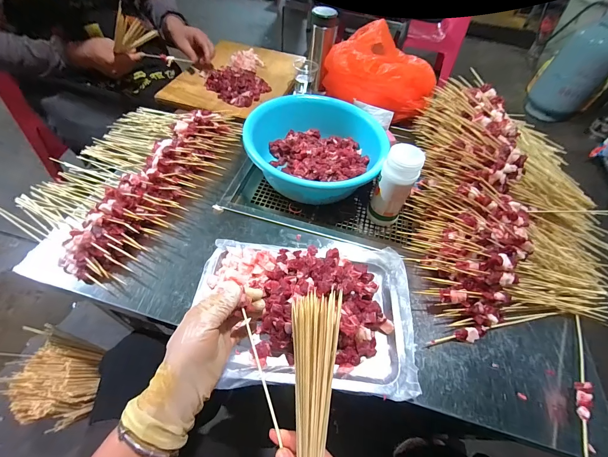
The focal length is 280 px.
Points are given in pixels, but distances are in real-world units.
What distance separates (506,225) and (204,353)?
1.480 feet

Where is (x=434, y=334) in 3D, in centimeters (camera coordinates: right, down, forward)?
(20.2, 16.4, 42.5)

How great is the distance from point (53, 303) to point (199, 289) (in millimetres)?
903

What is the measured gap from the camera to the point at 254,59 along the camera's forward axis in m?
0.833

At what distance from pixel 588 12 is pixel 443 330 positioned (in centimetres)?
243.4

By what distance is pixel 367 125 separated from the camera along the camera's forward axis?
603 mm

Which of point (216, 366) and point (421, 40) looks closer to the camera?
point (216, 366)

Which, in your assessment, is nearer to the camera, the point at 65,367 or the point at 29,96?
the point at 65,367

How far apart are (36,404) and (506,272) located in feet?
2.829

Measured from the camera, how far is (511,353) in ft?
1.363

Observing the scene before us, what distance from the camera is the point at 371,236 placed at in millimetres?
559

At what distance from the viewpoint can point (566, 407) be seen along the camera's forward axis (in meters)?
0.385

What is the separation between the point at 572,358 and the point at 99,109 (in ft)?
3.821

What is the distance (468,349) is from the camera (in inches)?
16.33

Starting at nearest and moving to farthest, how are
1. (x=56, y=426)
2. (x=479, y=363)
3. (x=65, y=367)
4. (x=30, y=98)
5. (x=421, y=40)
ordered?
(x=479, y=363)
(x=56, y=426)
(x=65, y=367)
(x=30, y=98)
(x=421, y=40)

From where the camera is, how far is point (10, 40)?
681 millimetres

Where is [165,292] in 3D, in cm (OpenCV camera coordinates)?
(-21.7, 10.0, 43.0)

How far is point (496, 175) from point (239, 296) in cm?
44.0

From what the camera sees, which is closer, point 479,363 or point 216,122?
point 479,363

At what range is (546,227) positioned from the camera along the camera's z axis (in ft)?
1.753

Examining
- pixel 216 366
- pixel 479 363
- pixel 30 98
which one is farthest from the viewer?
pixel 30 98

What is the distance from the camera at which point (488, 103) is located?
559 mm

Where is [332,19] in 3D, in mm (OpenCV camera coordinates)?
(72, -529, 699)
